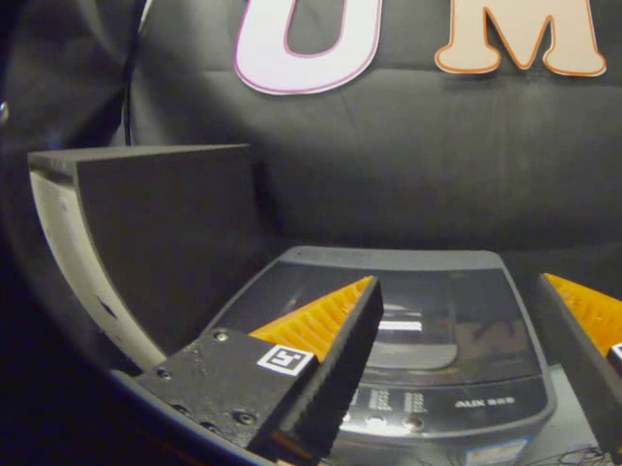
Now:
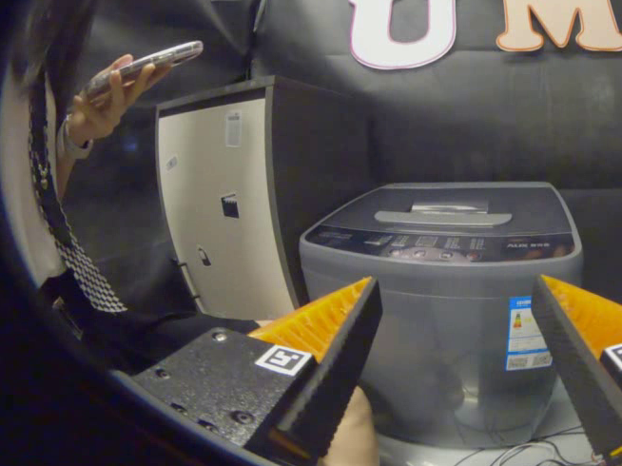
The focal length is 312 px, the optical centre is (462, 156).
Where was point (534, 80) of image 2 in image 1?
[482, 115]
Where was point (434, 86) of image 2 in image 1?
[343, 120]
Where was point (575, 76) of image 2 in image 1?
[537, 110]
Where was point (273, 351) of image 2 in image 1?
on the gripper
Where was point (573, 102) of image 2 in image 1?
[532, 144]
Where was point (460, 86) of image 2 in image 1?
[388, 125]
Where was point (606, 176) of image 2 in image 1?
[560, 226]
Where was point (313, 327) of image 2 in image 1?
on the gripper
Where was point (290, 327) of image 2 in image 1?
on the gripper
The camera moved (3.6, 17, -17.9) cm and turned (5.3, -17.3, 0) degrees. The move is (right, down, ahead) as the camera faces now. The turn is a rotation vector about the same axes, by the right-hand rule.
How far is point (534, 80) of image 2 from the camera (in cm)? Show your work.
Same point in image 1: (482, 115)
Lens distortion: too large to triangulate
Depth: about 67.8 cm
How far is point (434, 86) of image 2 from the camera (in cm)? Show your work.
Same point in image 1: (343, 120)
Lens distortion: too large to triangulate
Depth: about 68.1 cm
